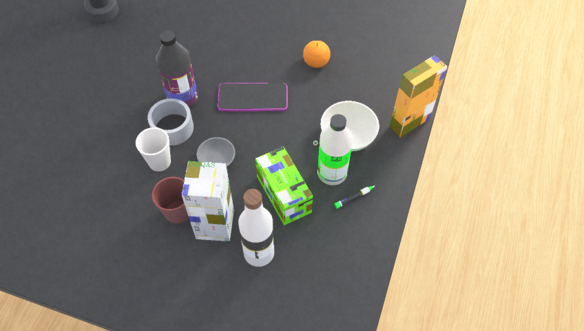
Guess how far the cup at (171,199) is from the lens.
1.22 meters
Quick sanity check: the box at (209,200) more than 2 meters out from the camera? Answer yes or no.
No
How far would I have to move to get from the bottle at (256,230) to the cup at (171,199) in a straight line?
0.27 meters
